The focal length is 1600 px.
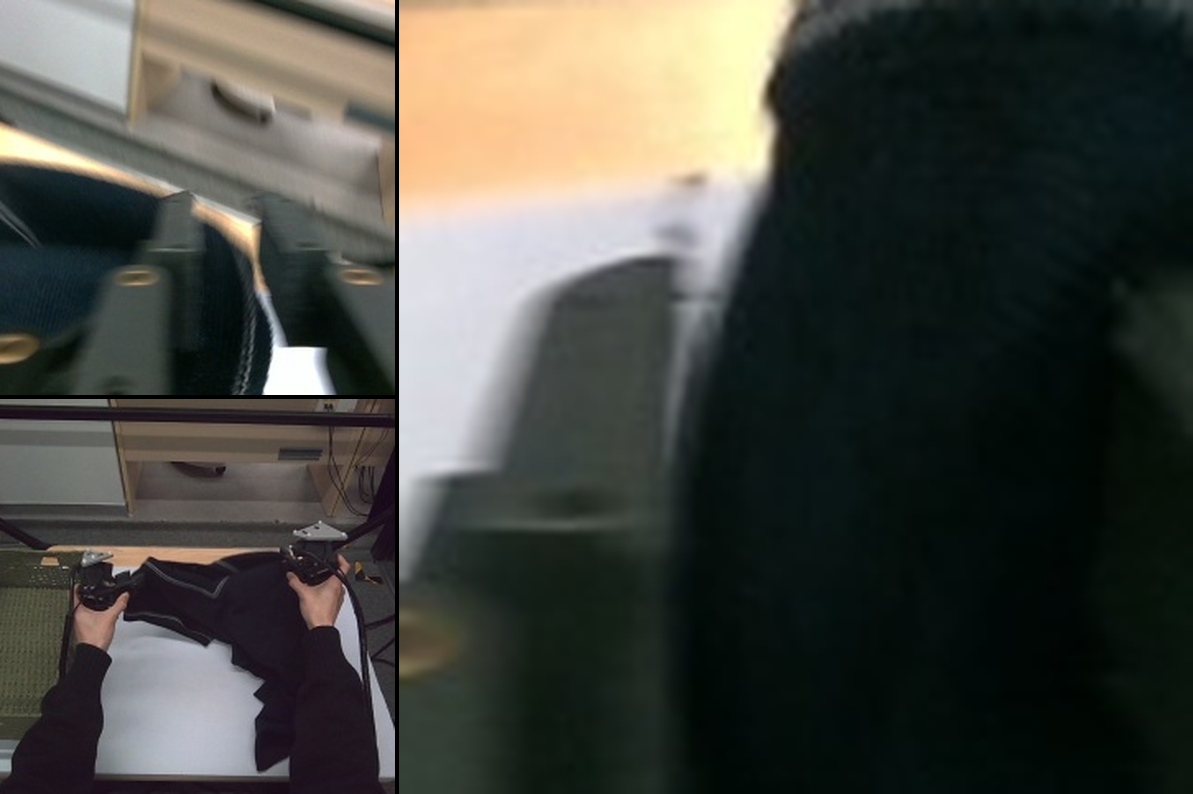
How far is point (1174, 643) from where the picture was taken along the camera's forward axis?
92 millimetres

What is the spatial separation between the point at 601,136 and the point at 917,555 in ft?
0.992

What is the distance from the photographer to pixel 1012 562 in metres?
0.109

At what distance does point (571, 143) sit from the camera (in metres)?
0.386

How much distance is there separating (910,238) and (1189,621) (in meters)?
0.032

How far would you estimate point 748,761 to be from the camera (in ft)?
0.348

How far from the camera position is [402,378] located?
0.301 meters

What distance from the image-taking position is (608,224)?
34.2 centimetres

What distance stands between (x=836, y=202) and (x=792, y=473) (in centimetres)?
2.0

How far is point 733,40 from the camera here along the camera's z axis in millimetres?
428

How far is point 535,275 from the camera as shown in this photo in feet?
1.071

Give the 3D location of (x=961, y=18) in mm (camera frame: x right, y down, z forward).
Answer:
(11, -26, 109)

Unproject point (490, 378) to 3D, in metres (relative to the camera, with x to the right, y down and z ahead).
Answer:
(-0.059, -0.004, 0.306)

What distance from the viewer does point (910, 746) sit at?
10.3cm

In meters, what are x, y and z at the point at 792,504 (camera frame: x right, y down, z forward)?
(0.000, 0.007, 0.107)
